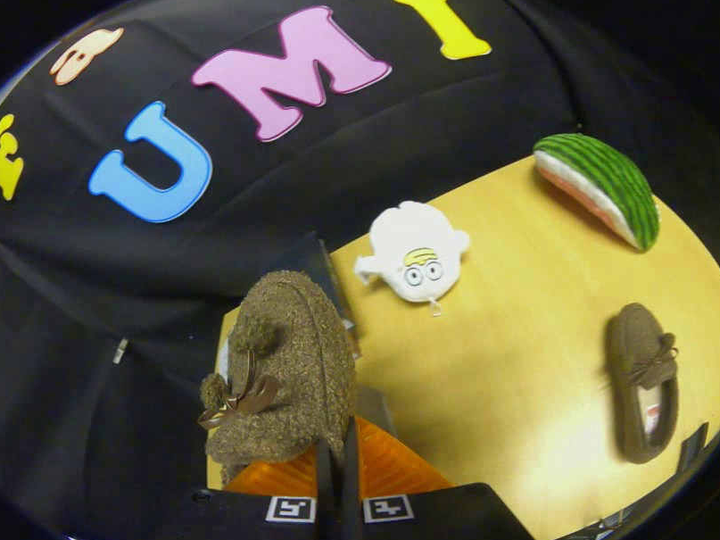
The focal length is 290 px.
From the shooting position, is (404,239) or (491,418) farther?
(404,239)

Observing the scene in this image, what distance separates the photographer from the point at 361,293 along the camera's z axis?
2.009ft

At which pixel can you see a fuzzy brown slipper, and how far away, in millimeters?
[284,369], 127 millimeters

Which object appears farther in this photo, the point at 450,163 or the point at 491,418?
the point at 450,163

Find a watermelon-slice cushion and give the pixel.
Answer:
(607,186)

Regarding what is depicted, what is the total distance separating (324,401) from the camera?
11.4cm

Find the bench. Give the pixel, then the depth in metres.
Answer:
[522, 369], 0.346 metres

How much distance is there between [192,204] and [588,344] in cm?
90.0

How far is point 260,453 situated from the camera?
8.8cm

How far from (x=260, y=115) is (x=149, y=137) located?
28.5cm

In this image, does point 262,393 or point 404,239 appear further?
point 404,239

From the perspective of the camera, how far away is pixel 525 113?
0.649m

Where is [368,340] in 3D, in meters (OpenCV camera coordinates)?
(0.017, 0.147, 0.522)

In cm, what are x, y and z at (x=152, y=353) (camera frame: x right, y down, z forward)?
(-81.0, 34.9, 88.9)

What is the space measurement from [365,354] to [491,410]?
0.251 metres

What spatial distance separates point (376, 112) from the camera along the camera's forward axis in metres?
0.614

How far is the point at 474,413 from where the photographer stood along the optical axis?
34.1 cm

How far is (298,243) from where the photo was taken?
639mm

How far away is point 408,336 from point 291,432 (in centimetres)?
40.6

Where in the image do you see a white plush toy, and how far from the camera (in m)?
(415, 252), 0.457 m

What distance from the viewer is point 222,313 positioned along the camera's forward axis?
3.086 ft

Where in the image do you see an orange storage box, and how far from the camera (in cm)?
(387,472), 7.8 cm
